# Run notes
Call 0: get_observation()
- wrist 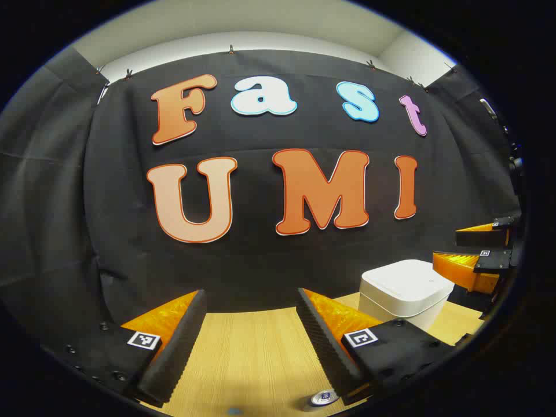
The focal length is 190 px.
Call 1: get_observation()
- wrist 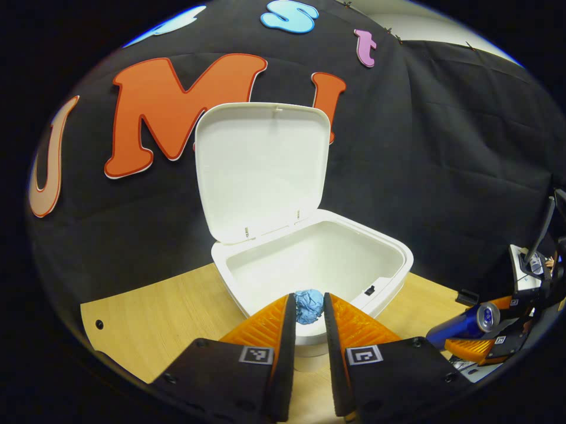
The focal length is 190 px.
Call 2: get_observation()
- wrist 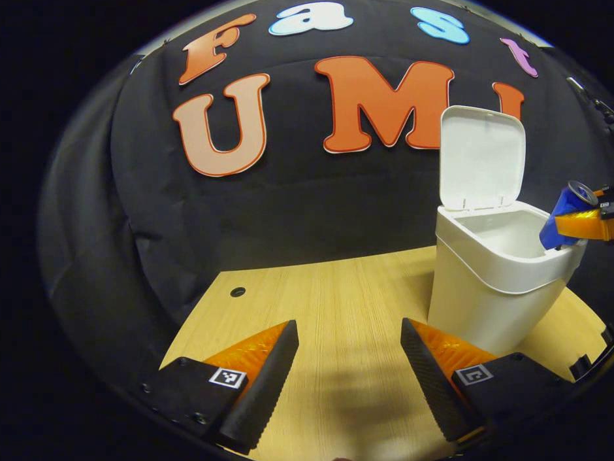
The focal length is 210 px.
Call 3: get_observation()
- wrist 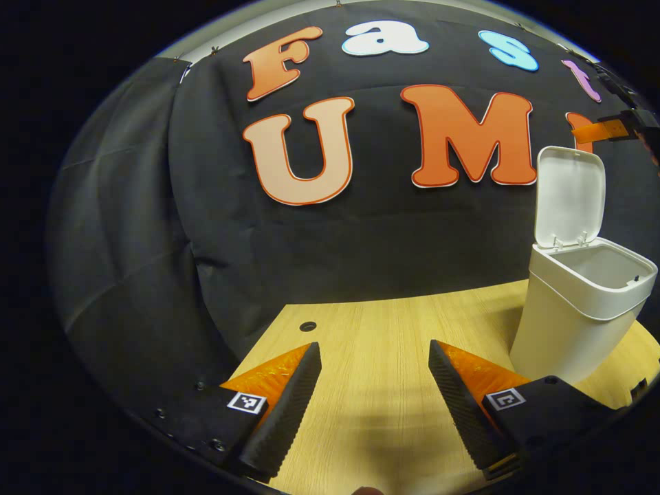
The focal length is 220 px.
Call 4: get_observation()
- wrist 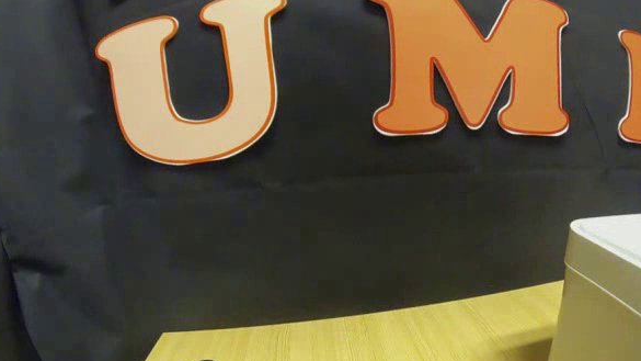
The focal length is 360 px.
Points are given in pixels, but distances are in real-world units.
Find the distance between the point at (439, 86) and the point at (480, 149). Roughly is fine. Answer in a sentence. From the point at (439, 86) to the point at (480, 149) it is 148mm.
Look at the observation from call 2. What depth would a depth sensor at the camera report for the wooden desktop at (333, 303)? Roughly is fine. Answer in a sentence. From the lens, the wooden desktop at (333, 303) is about 551mm away.
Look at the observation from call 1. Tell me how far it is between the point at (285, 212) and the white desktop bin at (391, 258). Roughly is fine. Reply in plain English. Straight-line distance, the point at (285, 212) to the white desktop bin at (391, 258): 183mm.
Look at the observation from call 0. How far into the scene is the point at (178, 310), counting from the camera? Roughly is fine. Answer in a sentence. Relative to the camera, the point at (178, 310) sits at a depth of 98mm.
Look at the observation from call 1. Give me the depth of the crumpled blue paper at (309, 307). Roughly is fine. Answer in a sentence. The z-distance from the camera to the crumpled blue paper at (309, 307) is 126mm.
